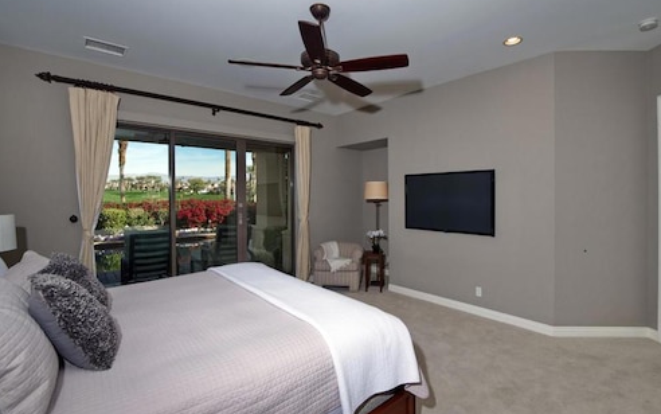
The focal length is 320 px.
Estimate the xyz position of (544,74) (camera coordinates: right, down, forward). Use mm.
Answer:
(2209, -1344, 3356)

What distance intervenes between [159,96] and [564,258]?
4.90 m

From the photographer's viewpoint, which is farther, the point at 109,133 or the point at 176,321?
the point at 109,133

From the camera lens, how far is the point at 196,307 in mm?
1946

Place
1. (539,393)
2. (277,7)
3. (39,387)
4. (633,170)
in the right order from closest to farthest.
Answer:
(39,387), (539,393), (277,7), (633,170)

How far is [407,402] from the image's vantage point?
1696 millimetres

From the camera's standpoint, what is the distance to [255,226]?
5112 millimetres

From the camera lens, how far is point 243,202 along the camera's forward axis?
16.1ft

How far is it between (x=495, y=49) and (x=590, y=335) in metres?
3.04

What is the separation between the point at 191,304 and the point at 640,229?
4171 mm

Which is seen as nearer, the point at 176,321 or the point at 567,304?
the point at 176,321

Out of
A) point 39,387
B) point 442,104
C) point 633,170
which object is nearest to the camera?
point 39,387

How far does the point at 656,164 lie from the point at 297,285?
11.8 feet

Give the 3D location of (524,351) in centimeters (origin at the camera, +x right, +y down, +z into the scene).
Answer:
(179, 134, 284)

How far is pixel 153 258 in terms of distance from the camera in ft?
13.6

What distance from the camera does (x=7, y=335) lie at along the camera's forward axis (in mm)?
982

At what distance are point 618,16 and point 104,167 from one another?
504cm

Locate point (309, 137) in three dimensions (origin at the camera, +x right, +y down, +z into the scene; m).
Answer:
(-0.33, -1.10, 5.40)

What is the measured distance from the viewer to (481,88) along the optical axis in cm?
386

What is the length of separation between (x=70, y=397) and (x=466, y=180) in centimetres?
397

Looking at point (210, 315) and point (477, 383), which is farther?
point (477, 383)

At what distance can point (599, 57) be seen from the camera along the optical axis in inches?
128

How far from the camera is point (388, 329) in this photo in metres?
1.64
